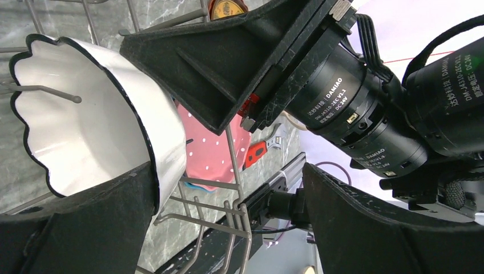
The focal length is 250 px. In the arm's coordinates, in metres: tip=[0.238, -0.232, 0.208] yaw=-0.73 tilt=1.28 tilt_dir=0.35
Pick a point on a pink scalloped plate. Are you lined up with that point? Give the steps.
Pink scalloped plate: pixel (209, 164)
Where the gripper would land if lowered vertically: (76, 166)
Gap right in the picture ≈ 0.183 m
Gap up in the picture ≈ 0.005 m
Picture right, in the arm's axes = (cos(yaw), sin(yaw)) = (cos(-0.73), sin(-0.73)) = (0.745, -0.667)
Picture up, in the arm's axes = (-sin(yaw), cos(yaw)) = (0.667, 0.745)
Move = gap right × picture right + gap up × picture up = 0.183 × (0.745, -0.667) + 0.005 × (0.667, 0.745) = (0.140, -0.118) m
New position = tip + move = (0.238, -0.232) + (0.140, -0.118) = (0.378, -0.350) m
Length of the move = √(0.140² + (-0.118)²) = 0.183 m
Lined up (within 0.02 m)? 0.183 ≥ 0.02, so no
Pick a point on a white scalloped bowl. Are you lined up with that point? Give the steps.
White scalloped bowl: pixel (93, 138)
Where the gripper would land if lowered vertically: (76, 166)
Gap right in the picture ≈ -0.024 m (measured parallel to the ground, though from here the point appears right of the landing spot)
Gap up in the picture ≈ 0.022 m
Picture right, in the arm's axes = (cos(yaw), sin(yaw)) = (cos(-0.73), sin(-0.73)) = (0.745, -0.667)
Picture up, in the arm's axes = (-sin(yaw), cos(yaw)) = (0.667, 0.745)
Move = gap right × picture right + gap up × picture up = -0.024 × (0.745, -0.667) + 0.022 × (0.667, 0.745) = (-0.003, 0.032) m
New position = tip + move = (0.238, -0.232) + (-0.003, 0.032) = (0.235, -0.200) m
Length of the move = √((-0.003)² + 0.032²) = 0.032 m
Lined up (within 0.02 m)? 0.032 ≥ 0.02, so no
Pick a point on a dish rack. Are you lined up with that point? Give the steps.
Dish rack: pixel (237, 212)
Where the gripper would land if lowered vertically: (76, 166)
Gap right in the picture ≈ 0.078 m
Gap up in the picture ≈ -0.043 m
Picture right, in the arm's axes = (cos(yaw), sin(yaw)) = (cos(-0.73), sin(-0.73)) = (0.745, -0.667)
Picture up, in the arm's axes = (-sin(yaw), cos(yaw)) = (0.667, 0.745)
Move = gap right × picture right + gap up × picture up = 0.078 × (0.745, -0.667) + (-0.043) × (0.667, 0.745) = (0.029, -0.084) m
New position = tip + move = (0.238, -0.232) + (0.029, -0.084) = (0.267, -0.316) m
Length of the move = √(0.029² + (-0.084)²) = 0.089 m
Lined up (within 0.02 m)? 0.089 ≥ 0.02, so no
